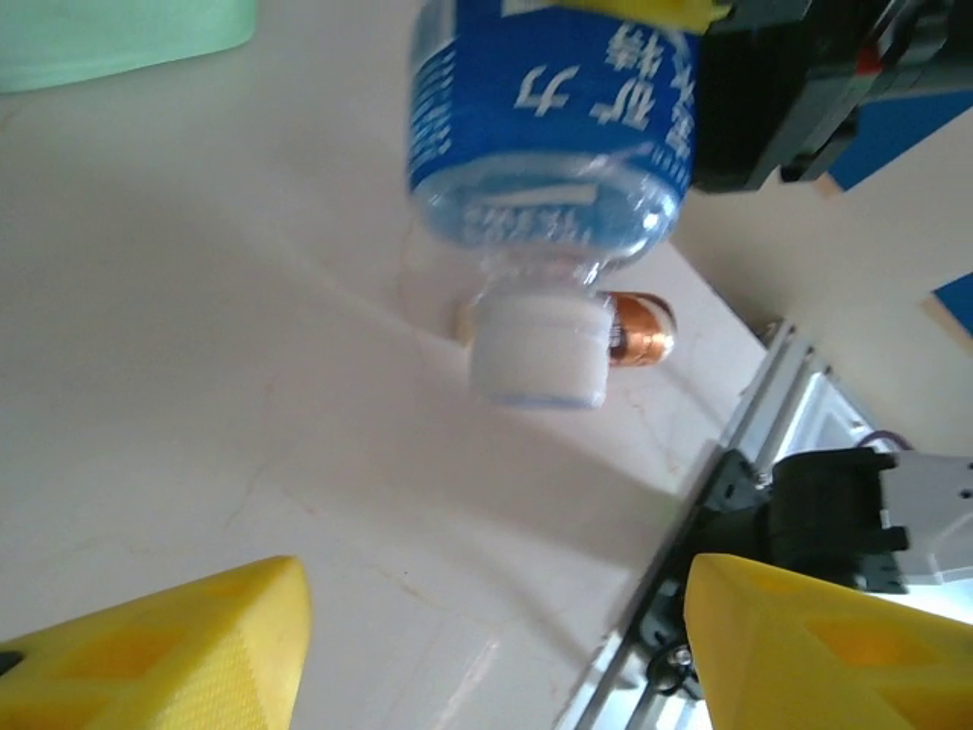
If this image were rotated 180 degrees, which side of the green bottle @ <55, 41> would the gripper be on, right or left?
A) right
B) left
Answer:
B
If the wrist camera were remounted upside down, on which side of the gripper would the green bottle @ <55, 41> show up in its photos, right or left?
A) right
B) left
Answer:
A
